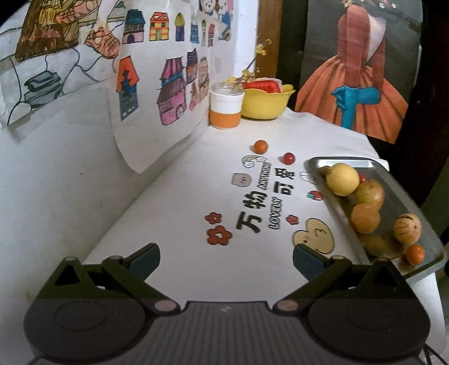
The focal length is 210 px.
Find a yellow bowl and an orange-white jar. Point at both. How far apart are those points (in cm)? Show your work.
Yellow bowl: pixel (267, 102), depth ≈ 51.2 cm
Orange-white jar: pixel (226, 108), depth ≈ 47.0 cm
Gap across the image ≈ 11.6 cm
Depth gap = 51.2 - 47.0 = 4.2 cm
Total distance = sqrt(gap across the image^2 + depth gap^2) = sqrt(11.6^2 + 4.2^2) = 12.3 cm
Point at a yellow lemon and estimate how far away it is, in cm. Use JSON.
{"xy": [342, 179], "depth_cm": 29.8}
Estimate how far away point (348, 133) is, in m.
0.585
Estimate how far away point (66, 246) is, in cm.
17.4
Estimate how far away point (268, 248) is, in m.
0.242
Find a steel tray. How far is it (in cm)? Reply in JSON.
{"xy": [394, 195], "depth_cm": 32.4}
